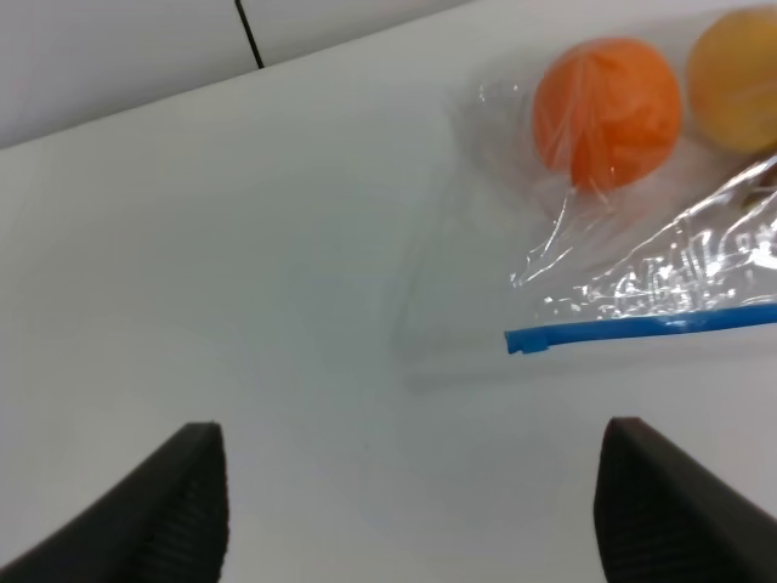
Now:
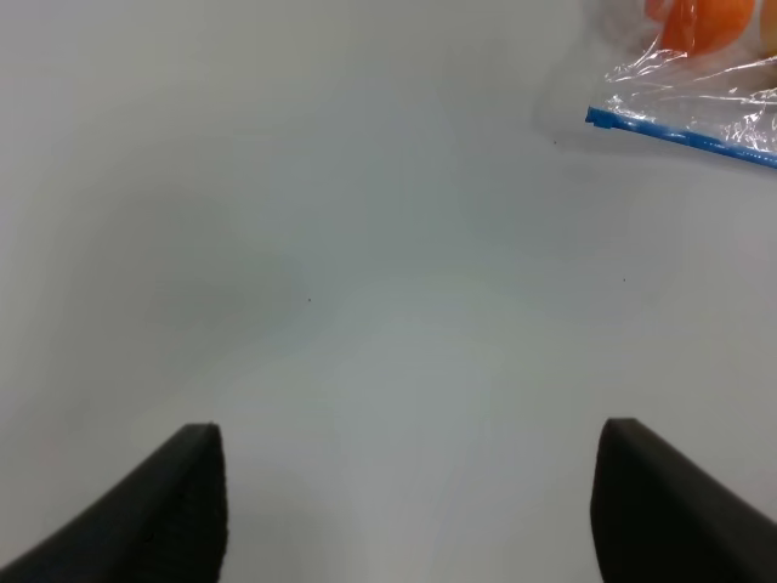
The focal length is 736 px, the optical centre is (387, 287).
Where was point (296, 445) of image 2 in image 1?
out of view
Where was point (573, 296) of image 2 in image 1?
out of view
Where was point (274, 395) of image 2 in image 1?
out of view
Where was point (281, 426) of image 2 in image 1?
out of view
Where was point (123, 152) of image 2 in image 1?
out of view
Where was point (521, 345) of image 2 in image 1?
out of view
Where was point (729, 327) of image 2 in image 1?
out of view
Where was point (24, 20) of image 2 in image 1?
out of view
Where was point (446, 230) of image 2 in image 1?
out of view
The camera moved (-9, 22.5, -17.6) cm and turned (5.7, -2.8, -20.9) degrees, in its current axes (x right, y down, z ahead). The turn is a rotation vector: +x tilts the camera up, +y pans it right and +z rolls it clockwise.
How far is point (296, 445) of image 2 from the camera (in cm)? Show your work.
Match in image 1: out of view, so can't triangulate
Estimated depth ≈ 35.7 cm
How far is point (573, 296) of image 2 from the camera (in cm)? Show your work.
Match in image 1: out of view, so can't triangulate
Estimated depth ≈ 40.4 cm
